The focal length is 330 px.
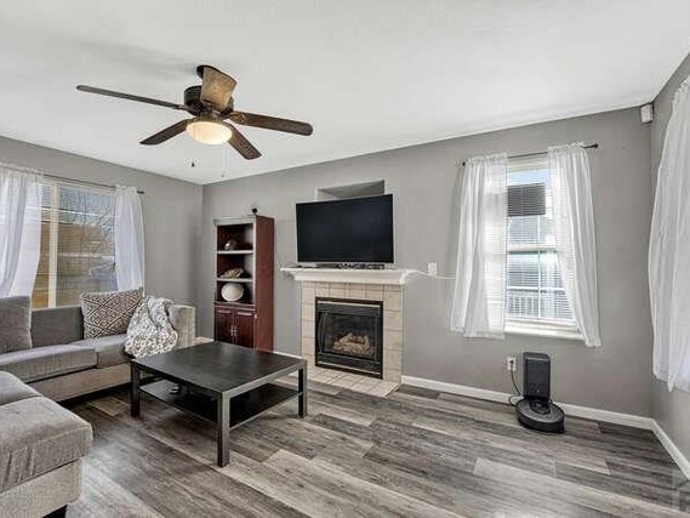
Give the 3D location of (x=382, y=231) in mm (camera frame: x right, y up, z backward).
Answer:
(385, 282, -3288)

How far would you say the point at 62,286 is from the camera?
3.72 metres

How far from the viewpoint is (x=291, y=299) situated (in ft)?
13.4

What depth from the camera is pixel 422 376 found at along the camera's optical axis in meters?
3.17

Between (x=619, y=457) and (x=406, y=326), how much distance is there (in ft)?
5.81

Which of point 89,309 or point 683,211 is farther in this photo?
point 89,309

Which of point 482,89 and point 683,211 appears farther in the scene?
point 482,89

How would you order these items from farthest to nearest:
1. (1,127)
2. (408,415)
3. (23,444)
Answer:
(1,127) → (408,415) → (23,444)

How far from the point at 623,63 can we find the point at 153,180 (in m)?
4.96

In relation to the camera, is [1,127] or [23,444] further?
[1,127]

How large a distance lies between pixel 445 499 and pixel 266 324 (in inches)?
114

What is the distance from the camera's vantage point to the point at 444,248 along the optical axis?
3077 millimetres

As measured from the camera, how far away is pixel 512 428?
2335 millimetres

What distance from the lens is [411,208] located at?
3.25 m

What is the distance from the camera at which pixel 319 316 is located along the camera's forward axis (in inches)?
151

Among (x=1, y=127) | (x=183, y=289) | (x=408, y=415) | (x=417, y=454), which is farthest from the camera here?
(x=183, y=289)

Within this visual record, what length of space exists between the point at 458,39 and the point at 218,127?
4.70 ft

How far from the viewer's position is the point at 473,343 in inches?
115

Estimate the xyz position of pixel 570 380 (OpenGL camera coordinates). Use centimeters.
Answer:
(180, -96, -254)

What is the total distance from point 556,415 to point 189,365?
268 cm

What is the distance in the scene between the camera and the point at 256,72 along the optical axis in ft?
6.92

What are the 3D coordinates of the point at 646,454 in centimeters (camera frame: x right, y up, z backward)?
(190, -123, -199)

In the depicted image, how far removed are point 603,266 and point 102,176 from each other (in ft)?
17.0
